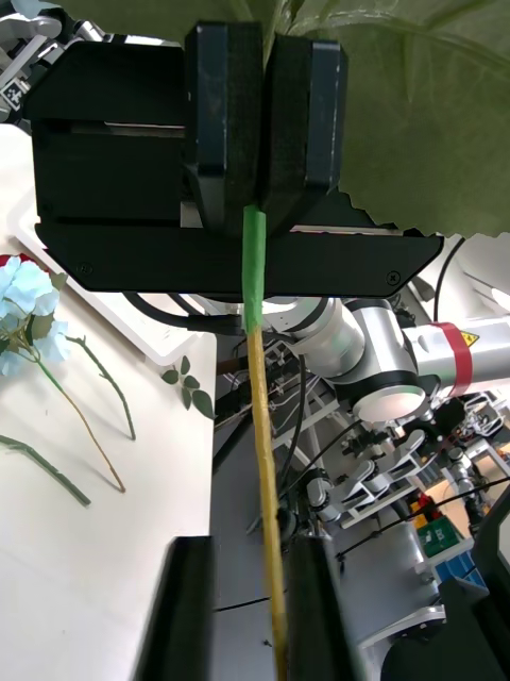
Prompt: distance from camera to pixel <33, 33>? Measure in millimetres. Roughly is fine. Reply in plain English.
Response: 1925 millimetres or so.

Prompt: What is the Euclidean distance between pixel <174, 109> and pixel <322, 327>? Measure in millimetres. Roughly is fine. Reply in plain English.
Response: ~284 millimetres

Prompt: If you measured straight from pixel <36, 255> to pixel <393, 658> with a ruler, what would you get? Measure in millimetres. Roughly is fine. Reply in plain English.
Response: 740 millimetres

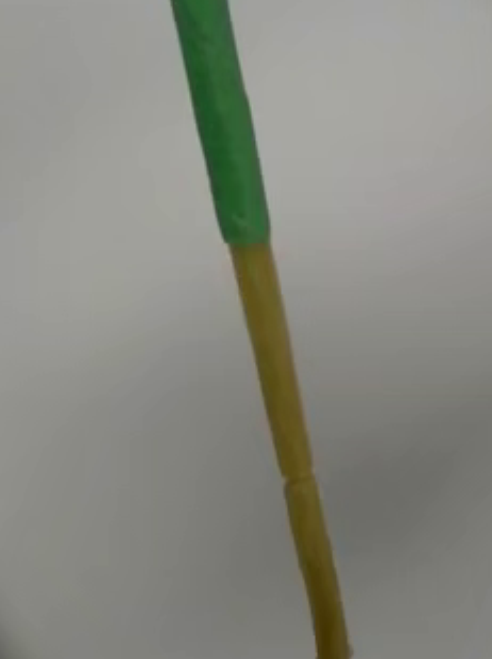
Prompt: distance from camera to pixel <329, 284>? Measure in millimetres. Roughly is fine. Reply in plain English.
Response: 406 millimetres or so.

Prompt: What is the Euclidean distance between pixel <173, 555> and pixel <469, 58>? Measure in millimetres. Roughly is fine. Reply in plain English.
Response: ~310 millimetres

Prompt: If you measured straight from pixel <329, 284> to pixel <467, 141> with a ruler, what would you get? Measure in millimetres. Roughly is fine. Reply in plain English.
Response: 123 millimetres

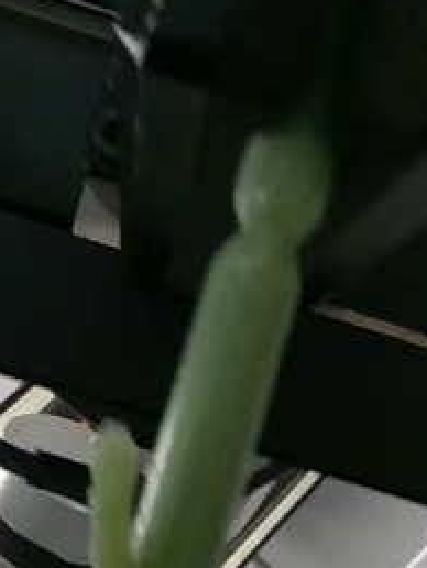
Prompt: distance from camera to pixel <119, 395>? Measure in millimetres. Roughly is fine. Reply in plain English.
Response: 103 millimetres or so.

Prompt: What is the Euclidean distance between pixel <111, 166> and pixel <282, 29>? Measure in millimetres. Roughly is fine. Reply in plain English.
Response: ~63 millimetres

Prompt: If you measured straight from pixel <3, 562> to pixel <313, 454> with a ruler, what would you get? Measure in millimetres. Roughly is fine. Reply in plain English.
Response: 221 millimetres

